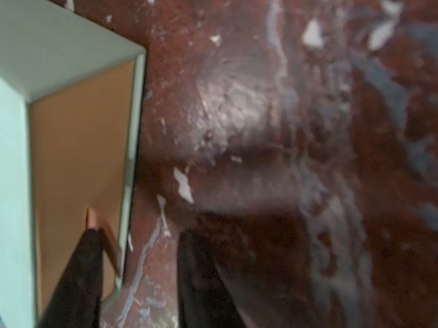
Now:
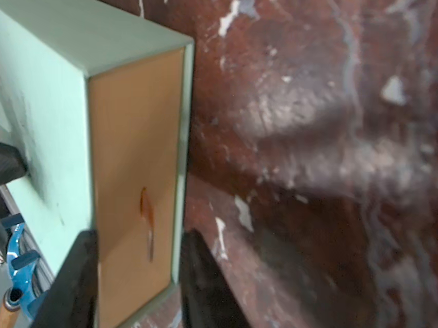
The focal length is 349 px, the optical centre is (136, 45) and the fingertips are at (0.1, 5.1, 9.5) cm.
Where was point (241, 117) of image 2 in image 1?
[175, 86]
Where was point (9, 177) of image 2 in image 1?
out of view
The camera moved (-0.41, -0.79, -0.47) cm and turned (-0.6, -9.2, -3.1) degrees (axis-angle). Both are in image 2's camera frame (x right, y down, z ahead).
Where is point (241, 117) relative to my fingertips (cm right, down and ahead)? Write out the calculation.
Match in image 1: (175, 86)
Lens distortion: small
Without the rotation = (175, 86) rotated by (0.6, 9.2, 3.1) degrees = (231, 87)
Parallax in y = 87 - 117 = -30 px
Pixels from centre = 87 - 45 = 42 px
Depth = (focal length × move down - pixels from centre × move ahead) / parallax = (349 × (-0.79) - 42 × (-0.47)) / (-30) = (-275.71 - (-19.74)) / (-30) = -255.97 / (-30) = 8.5 cm
Right of the camera = (x - centre x) × depth / focal length = (241 - 136) × 8.5 / 349 = 2.6 cm
Down from the camera = (y - centre y) × depth / focal length = (117 - 45) × 8.5 / 349 = 1.8 cm
From the fingertips = (right, down, depth) - fingertips = (2.6, 1.8, 8.5) - (0.1, 5.1, 9.5) = (2.5, -3.3, -1.0) cm
Between the fingers? no
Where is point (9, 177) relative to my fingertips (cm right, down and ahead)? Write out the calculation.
Match in image 1: out of view, so can't triangulate
Depth ≈ 14.0 cm
Right of the camera ≈ -5.1 cm
Down from the camera ≈ 5.0 cm
From the fingertips = (right, down, depth) - fingertips = (-5.1, 5.0, 14.0) - (0.1, 5.1, 9.5) = (-5.2, -0.1, 4.5) cm
Between the fingers? no
